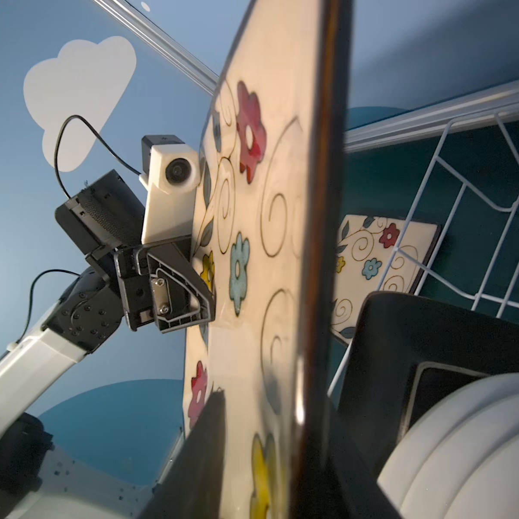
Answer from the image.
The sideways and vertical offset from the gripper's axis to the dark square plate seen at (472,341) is 0.135 m to the right and 0.047 m down.
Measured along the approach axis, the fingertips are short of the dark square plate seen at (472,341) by 0.078 m.
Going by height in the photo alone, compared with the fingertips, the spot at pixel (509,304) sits higher.
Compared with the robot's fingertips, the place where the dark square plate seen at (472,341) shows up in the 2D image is higher.
